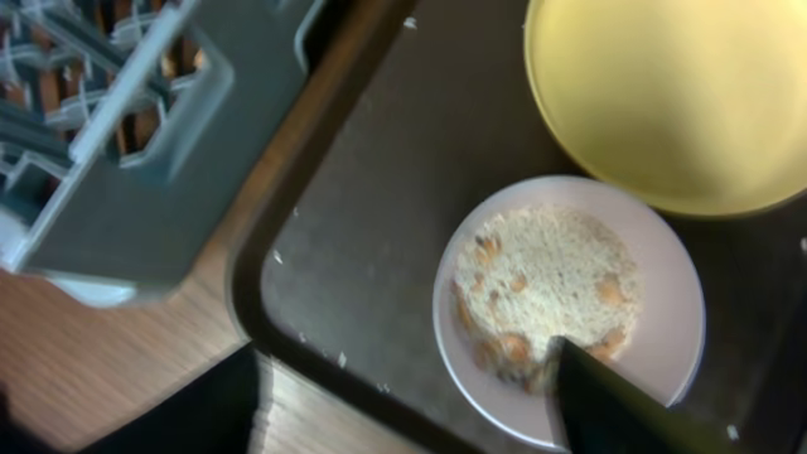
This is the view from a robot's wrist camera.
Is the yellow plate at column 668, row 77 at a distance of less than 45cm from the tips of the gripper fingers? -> yep
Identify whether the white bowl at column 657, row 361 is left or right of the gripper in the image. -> right
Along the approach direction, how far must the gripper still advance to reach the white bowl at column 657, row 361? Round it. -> 8cm
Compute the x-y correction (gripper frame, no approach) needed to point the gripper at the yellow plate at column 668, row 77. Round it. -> 16cm right, 5cm up
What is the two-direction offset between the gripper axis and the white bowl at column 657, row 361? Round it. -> 12cm right, 7cm down
